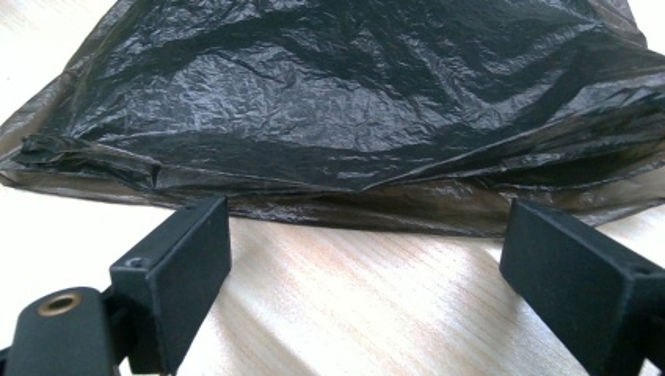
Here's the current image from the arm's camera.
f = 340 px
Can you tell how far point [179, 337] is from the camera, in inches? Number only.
2.8
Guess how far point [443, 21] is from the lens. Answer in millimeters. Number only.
127
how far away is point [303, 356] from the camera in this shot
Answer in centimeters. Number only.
12.2
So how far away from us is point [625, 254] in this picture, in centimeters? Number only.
6.6
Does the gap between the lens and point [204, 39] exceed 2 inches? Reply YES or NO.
YES
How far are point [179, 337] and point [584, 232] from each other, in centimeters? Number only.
9.0
